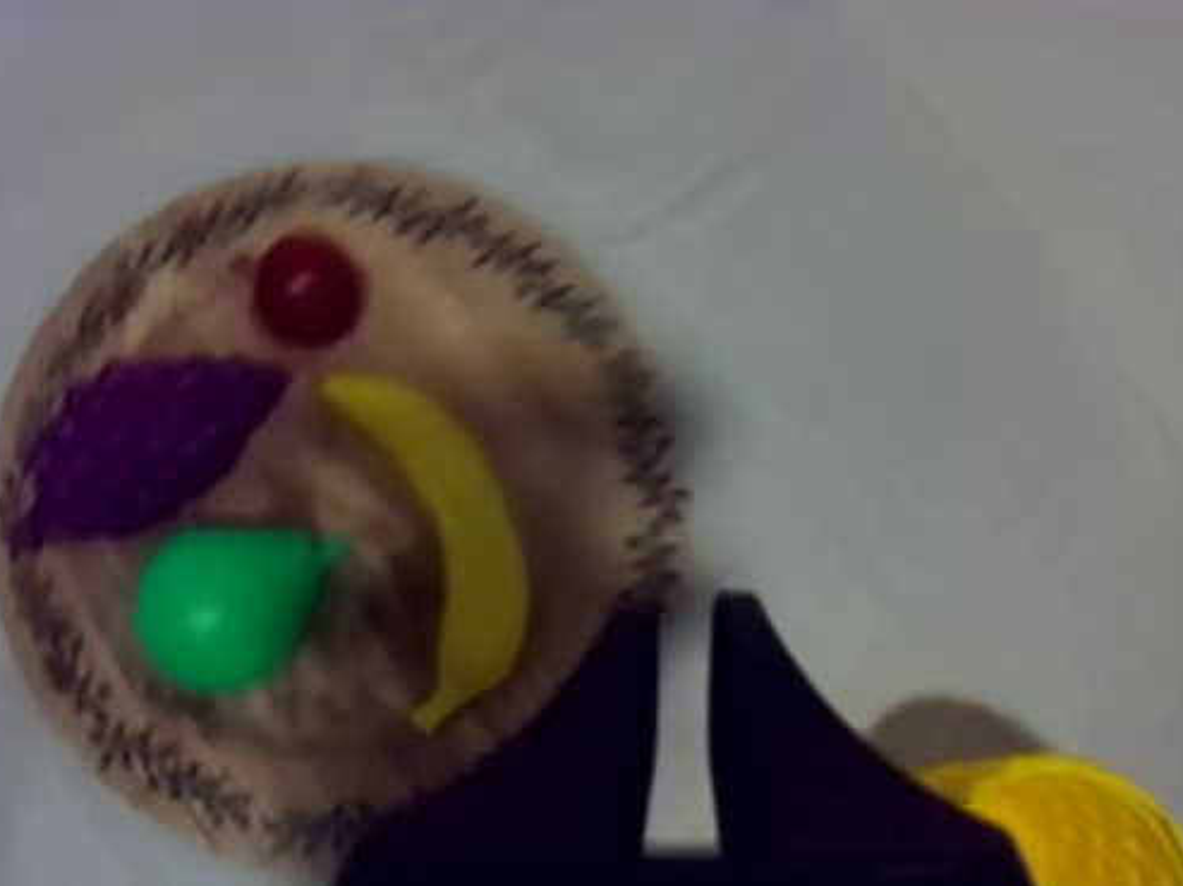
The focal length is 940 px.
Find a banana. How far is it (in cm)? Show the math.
Position in the image: (401, 417)
Endpoints: (396, 382), (483, 690)
Size in the image = √((483 − 396)² + (690 − 382)²) = 320 px
Actual size ≈ 12.3 cm
Depth = focal length × actual size / size in the image = 940 × 12.3 / 320 = 36.1 cm
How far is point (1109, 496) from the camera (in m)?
0.463
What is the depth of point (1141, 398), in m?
0.481
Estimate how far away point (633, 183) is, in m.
0.417
